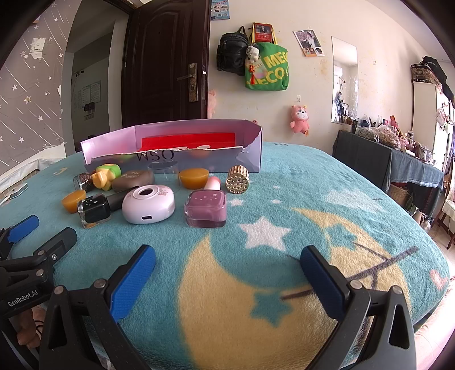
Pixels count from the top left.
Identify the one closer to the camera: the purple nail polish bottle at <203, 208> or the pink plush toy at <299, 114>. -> the purple nail polish bottle
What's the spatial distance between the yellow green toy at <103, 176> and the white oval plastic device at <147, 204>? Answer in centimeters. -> 11.5 centimetres
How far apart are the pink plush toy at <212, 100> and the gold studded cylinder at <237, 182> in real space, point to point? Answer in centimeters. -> 119.8 centimetres
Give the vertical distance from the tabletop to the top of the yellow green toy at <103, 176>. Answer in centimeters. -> 3.2 centimetres
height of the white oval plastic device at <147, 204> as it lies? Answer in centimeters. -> 2.3 centimetres
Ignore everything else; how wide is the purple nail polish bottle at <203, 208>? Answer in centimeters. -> 3.4 centimetres
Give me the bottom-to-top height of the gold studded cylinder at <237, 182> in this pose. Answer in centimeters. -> 2.3 centimetres
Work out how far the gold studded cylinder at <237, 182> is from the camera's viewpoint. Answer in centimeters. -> 18.9 centimetres
